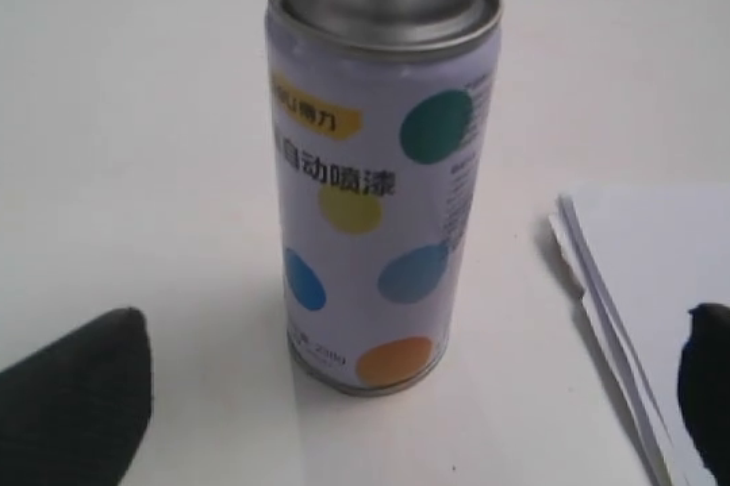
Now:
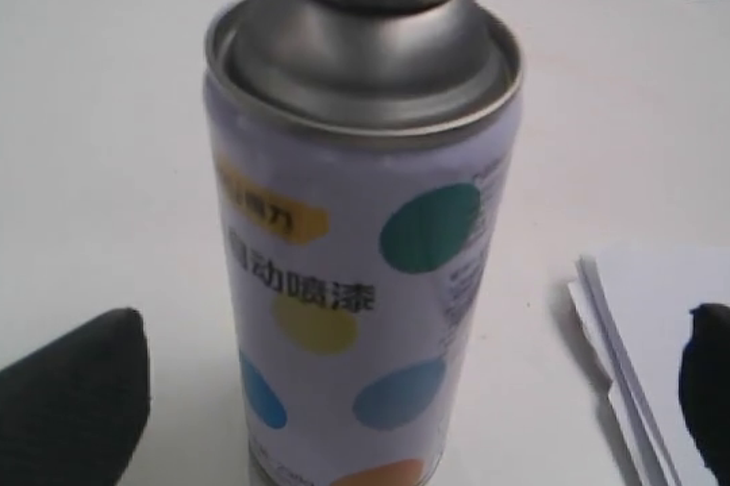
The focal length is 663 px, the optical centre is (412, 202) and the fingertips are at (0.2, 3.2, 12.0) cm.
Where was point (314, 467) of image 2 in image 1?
[346, 343]
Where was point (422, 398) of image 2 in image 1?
[431, 279]
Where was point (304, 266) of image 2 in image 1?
[343, 159]
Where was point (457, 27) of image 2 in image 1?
out of view
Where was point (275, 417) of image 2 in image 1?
[315, 300]
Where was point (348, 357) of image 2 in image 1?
[374, 236]
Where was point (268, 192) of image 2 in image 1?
[317, 100]
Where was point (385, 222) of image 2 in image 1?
[403, 119]
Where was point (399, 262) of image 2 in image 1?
[413, 154]
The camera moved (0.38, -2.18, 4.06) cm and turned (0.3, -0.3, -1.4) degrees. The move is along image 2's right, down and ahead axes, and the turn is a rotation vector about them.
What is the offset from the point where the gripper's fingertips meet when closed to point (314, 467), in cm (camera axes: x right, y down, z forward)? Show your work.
In image 1: (346, 343)
Lens distortion: small
Without the rotation = (346, 343) rotated by (-0.3, 0.3, 1.4) degrees = (346, 345)
Disparity in y = 345 − 467 = -122 px
Pixels from centre = 345 − 202 = 143 px
Depth = (focal length × move down − pixels from centre × move ahead) / disparity = (663 × (-2.18) − 143 × 4.06) / (-122) = (-1445.34 − 580.58) / (-122) = -2025.92 / (-122) = 16.6 cm
Right of the camera = (x − centre x) × depth / focal length = (314 − 412) × 16.6 / 663 = -2.5 cm
Down from the camera = (y − centre y) × depth / focal length = (467 − 202) × 16.6 / 663 = 6.6 cm
Offset = (right, down, depth) − fingertips = (-2.5, 6.6, 16.6) − (0.2, 3.2, 12.0) = (-2.7, 3.4, 4.6) cm
Between the fingers? no
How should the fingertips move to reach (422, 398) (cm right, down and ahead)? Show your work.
In image 1: (431, 279)
Lens distortion: small
Without the rotation = (431, 279) rotated by (-0.3, 0.3, 1.4) degrees = (433, 283)
Disparity in y = 283 − 398 = -115 px
Pixels from centre = 283 − 202 = 81 px
Depth = (focal length × move down − pixels from centre × move ahead) / disparity = (663 × (-2.18) − 81 × 4.06) / (-115) = (-1445.34 − 328.86) / (-115) = -1774.2 / (-115) = 15.4 cm
Right of the camera = (x − centre x) × depth / focal length = (422 − 412) × 15.4 / 663 = 0.2 cm
Down from the camera = (y − centre y) × depth / focal length = (398 − 202) × 15.4 / 663 = 4.6 cm
Offset = (right, down, depth) − fingertips = (0.2, 4.6, 15.4) − (0.2, 3.2, 12.0) = (0.0, 1.4, 3.4) cm
Between the fingers? no
